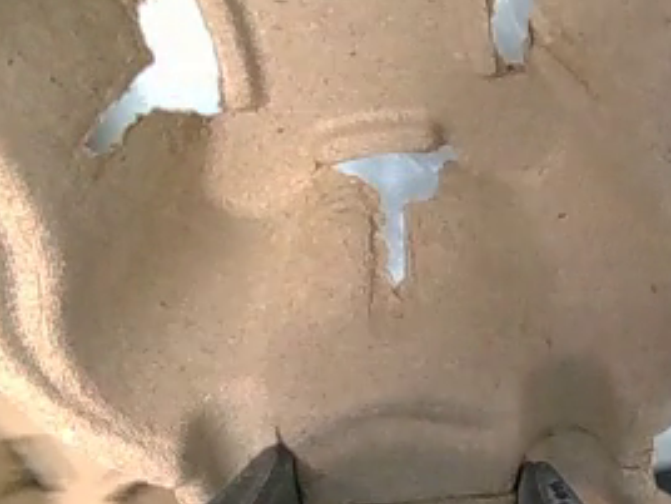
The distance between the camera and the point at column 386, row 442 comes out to 5.4 inches.
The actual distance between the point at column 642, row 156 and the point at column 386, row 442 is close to 2.1 inches.
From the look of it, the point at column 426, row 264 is 5.5 inches from the camera.
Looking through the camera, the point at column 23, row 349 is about 5.2 inches away.
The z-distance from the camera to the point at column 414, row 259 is 5.5 inches.
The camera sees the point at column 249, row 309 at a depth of 5.7 inches.
